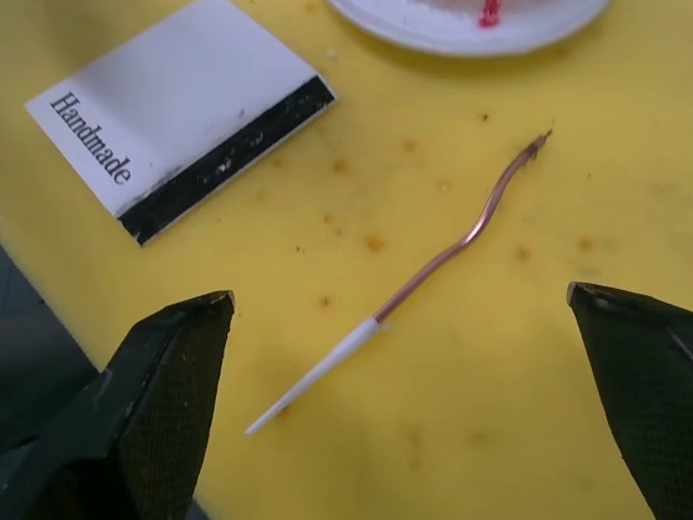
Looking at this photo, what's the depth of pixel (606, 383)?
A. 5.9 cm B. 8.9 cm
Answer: B
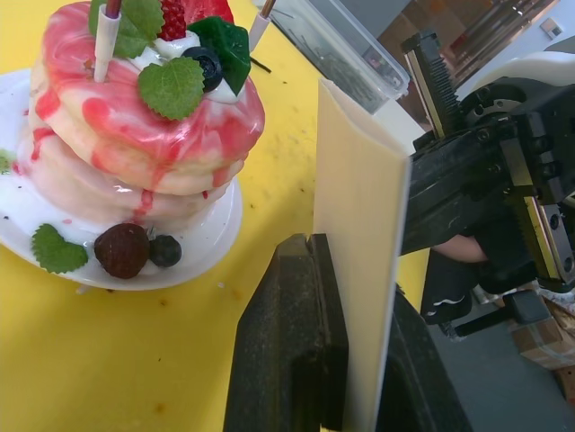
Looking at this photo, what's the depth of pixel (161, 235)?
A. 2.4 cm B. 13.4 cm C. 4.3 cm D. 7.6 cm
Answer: B
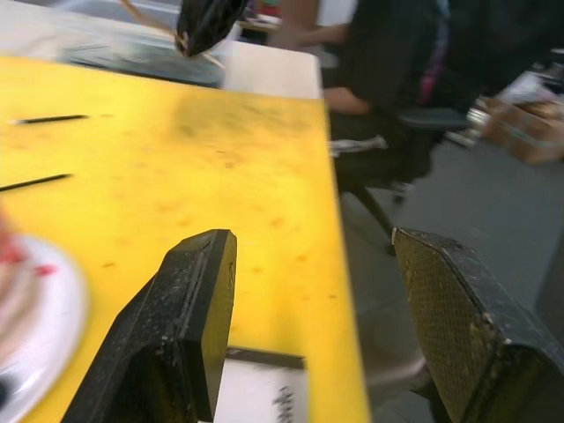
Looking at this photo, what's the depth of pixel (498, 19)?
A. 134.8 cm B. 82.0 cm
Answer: B
